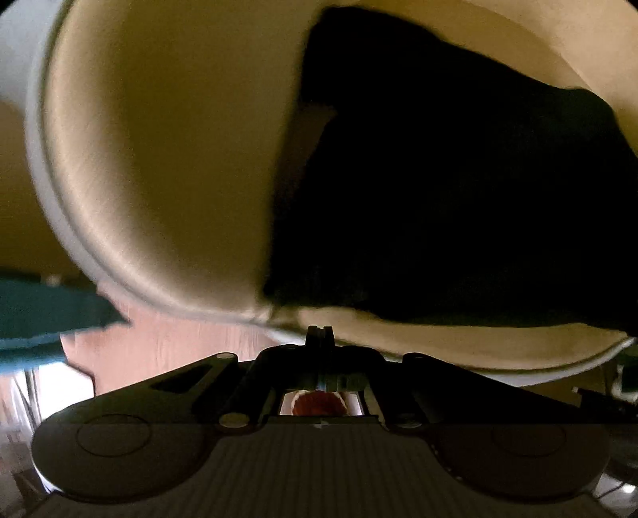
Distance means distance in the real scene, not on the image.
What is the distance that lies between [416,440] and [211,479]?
0.041 meters

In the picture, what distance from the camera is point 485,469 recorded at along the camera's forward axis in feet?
0.128

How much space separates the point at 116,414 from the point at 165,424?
14 millimetres

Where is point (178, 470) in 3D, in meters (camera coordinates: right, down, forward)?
(-0.027, 0.039, 0.041)

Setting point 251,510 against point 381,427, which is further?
point 381,427

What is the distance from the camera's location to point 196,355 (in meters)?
0.583

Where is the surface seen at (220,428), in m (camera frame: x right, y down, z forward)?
(-0.022, 0.037, 0.056)

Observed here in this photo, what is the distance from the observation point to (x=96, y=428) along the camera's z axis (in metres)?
0.045

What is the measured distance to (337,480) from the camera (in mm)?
42

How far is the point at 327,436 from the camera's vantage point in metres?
0.055

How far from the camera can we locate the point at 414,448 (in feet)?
0.162

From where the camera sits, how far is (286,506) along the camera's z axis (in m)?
0.036

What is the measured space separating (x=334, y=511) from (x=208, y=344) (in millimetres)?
618

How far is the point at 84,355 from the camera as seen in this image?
23.69 inches

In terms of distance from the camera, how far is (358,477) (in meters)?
0.042

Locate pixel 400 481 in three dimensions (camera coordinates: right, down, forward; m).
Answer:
(0.014, 0.039, 0.041)

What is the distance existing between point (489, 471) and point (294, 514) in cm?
3.6

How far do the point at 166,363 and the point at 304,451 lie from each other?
682 millimetres

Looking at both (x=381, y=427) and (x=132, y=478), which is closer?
(x=132, y=478)

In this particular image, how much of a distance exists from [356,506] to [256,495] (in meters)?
0.017
